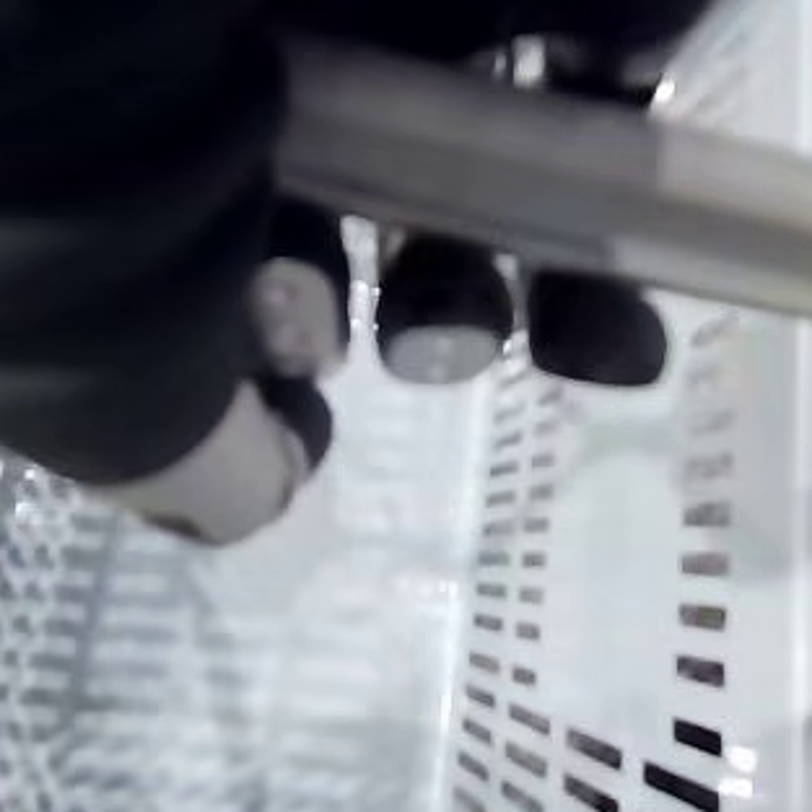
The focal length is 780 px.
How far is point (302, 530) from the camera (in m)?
0.344
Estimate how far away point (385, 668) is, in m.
0.336
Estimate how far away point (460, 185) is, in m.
0.071
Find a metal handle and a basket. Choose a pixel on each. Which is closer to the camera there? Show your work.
Metal handle: pixel (714, 214), depth ≈ 7.3 cm
Basket: pixel (608, 577), depth ≈ 24.6 cm
Depths: 7.3 < 24.6
Closer to the camera: metal handle
